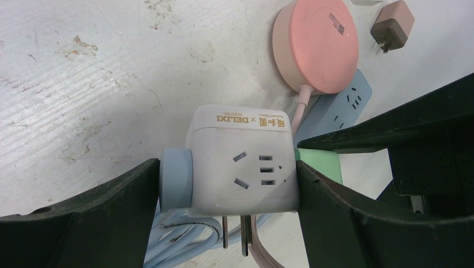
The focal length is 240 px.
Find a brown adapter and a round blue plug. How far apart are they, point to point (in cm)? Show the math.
Brown adapter: pixel (393, 19), depth ≈ 29.1 cm
Round blue plug: pixel (174, 178), depth ≈ 11.8 cm
Gap in the image plane ≈ 27.6 cm
Depth gap = 29.1 - 11.8 = 17.3 cm
Total distance = sqrt(gap in the image plane^2 + depth gap^2) = sqrt(27.6^2 + 17.3^2) = 32.6 cm
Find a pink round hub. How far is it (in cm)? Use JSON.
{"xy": [316, 44], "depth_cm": 22.9}
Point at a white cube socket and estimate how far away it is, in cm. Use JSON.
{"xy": [240, 167], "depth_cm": 12.1}
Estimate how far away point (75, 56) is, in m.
0.171
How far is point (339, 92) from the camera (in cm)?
25.1
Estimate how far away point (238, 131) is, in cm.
12.7
